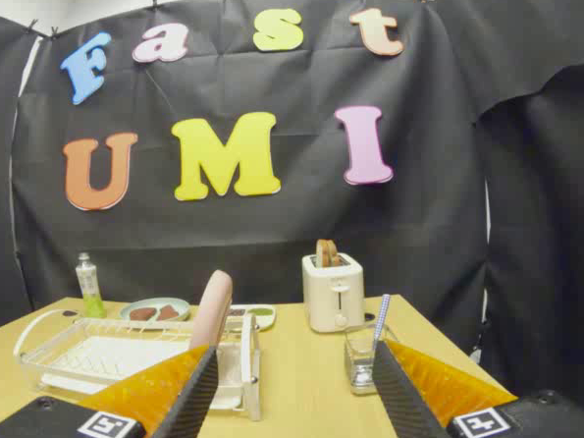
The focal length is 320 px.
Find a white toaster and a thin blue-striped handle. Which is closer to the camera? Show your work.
White toaster: at (332, 295), depth ≈ 67.9 cm
Thin blue-striped handle: at (382, 316), depth ≈ 51.3 cm
Compare the depths: 51.3 < 67.9
Closer: thin blue-striped handle
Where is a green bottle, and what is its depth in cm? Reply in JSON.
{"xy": [88, 284], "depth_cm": 72.5}
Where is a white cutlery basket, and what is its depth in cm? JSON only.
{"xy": [250, 372], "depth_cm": 38.5}
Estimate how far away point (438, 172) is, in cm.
101.8
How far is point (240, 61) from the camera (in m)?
0.99
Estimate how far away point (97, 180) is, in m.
0.95
